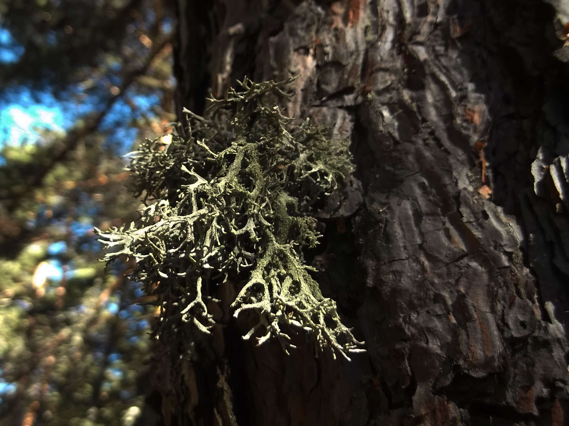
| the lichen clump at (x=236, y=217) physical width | 0.072 metres |
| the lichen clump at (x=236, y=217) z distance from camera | 0.130 metres |
